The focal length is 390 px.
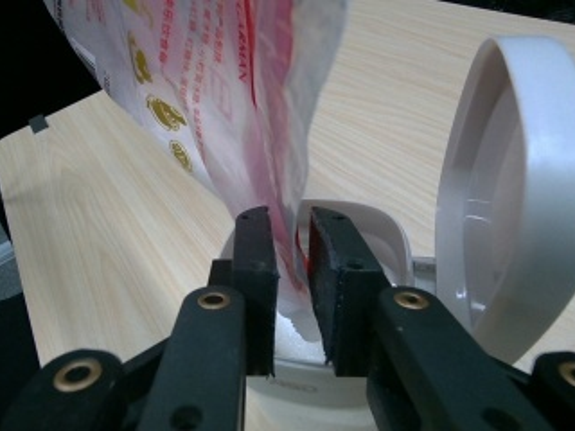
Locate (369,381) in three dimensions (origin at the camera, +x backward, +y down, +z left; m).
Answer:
(-0.079, 0.033, -0.016)

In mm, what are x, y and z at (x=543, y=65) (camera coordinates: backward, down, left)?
(-85, -31, -53)

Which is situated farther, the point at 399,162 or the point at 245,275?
the point at 399,162

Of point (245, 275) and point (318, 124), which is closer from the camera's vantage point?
point (245, 275)

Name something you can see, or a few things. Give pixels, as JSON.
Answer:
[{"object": "open white container", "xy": [518, 194]}]

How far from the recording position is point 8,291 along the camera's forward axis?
1104 millimetres

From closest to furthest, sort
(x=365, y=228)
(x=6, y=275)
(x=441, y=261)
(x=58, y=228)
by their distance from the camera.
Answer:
(x=441, y=261) < (x=365, y=228) < (x=58, y=228) < (x=6, y=275)

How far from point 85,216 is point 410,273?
312 mm

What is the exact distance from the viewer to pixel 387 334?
0.226 feet

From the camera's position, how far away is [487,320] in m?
0.084

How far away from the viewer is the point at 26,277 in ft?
1.020

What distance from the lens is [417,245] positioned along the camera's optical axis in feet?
0.907

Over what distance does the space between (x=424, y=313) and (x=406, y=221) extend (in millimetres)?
231

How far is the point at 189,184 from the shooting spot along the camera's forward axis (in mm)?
359

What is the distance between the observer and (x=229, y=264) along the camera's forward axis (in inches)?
3.59

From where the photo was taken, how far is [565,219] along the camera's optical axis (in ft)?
0.229

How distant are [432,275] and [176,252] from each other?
0.686ft
